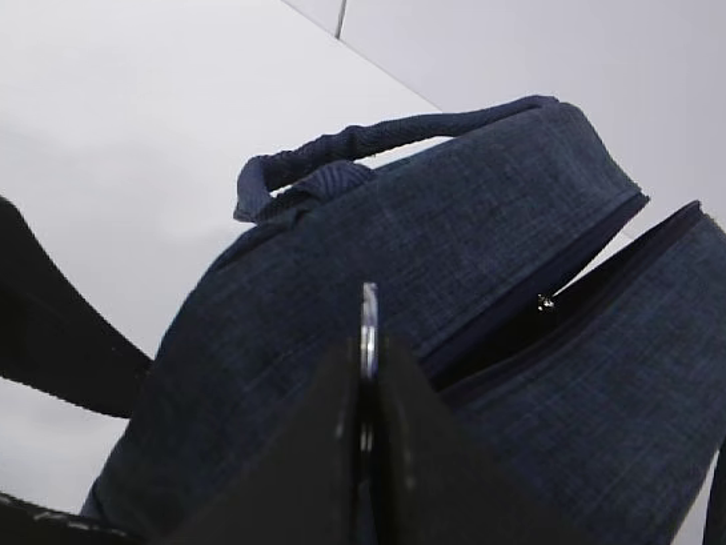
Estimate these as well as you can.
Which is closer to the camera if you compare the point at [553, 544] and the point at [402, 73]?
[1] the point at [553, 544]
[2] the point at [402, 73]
[1] the point at [553, 544]
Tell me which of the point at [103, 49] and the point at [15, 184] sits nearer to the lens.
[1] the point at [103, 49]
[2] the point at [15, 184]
[2] the point at [15, 184]
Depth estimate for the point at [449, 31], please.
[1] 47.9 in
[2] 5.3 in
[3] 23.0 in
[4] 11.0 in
[3] 23.0 in
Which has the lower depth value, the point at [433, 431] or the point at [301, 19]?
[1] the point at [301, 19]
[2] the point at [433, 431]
[2] the point at [433, 431]
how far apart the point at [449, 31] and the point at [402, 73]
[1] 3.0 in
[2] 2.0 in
[1] 3.0 in
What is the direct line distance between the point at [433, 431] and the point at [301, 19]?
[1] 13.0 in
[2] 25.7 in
[2] 25.7 in
